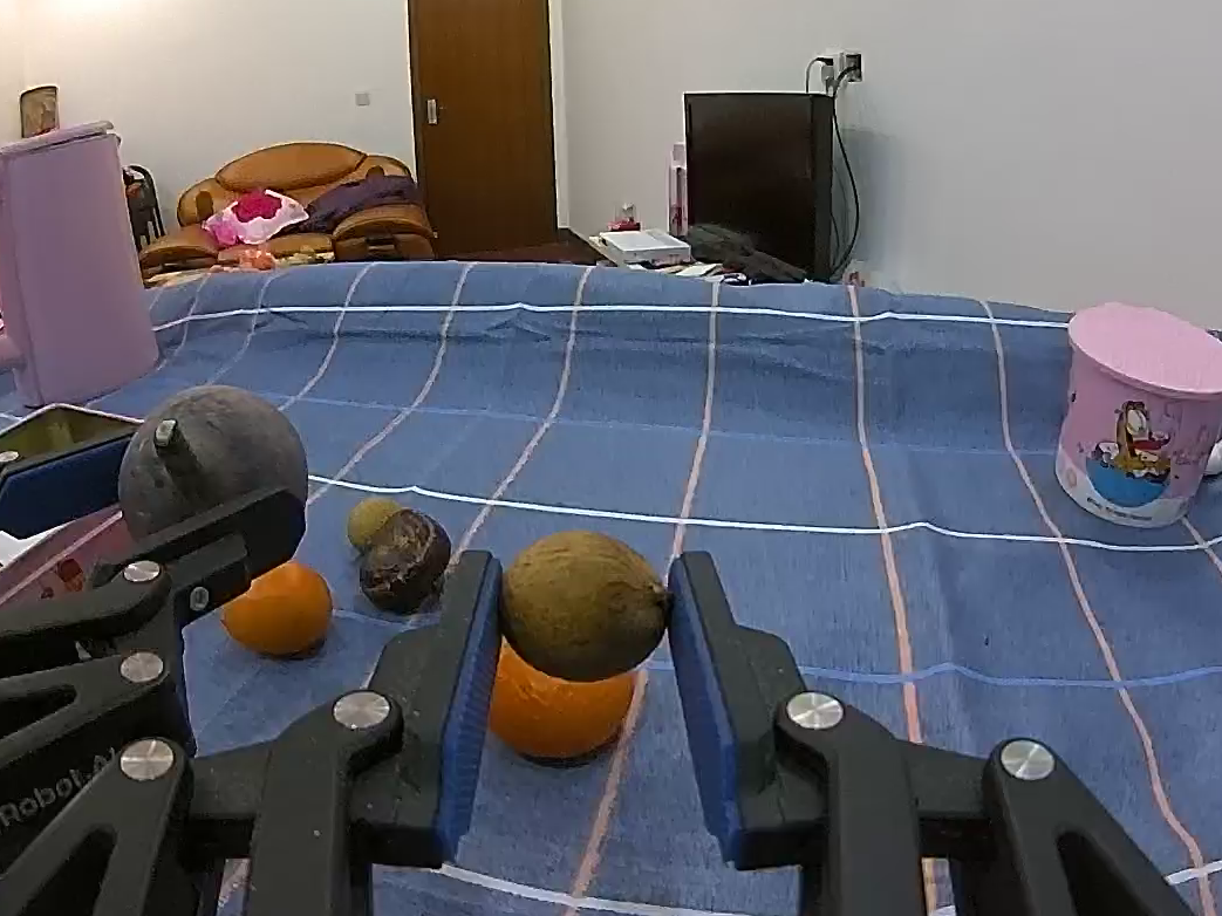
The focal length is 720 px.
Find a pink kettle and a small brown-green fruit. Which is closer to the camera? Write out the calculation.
Pink kettle: pixel (79, 333), depth ≈ 46.4 cm
Small brown-green fruit: pixel (586, 607), depth ≈ 10.6 cm
Compare the depths: 10.6 < 46.4
Closer: small brown-green fruit
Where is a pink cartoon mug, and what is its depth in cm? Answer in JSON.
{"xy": [1159, 407], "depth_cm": 24.5}
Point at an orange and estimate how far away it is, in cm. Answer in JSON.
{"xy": [280, 617], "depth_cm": 22.5}
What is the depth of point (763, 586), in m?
0.26
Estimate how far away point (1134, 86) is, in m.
0.78
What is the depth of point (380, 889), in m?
0.15
